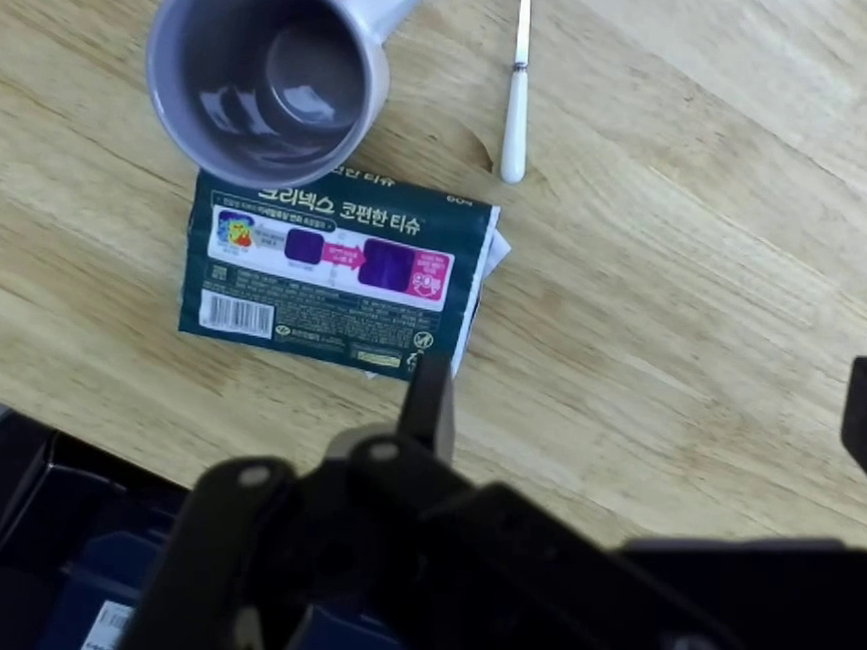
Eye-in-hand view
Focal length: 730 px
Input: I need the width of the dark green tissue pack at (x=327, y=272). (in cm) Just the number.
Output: 11.1
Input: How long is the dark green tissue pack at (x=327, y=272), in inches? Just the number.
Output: 6.3
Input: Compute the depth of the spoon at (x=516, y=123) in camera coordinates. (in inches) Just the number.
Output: 16.0
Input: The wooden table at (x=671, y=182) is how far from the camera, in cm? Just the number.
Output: 42.5
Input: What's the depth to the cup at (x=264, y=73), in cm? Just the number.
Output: 38.5
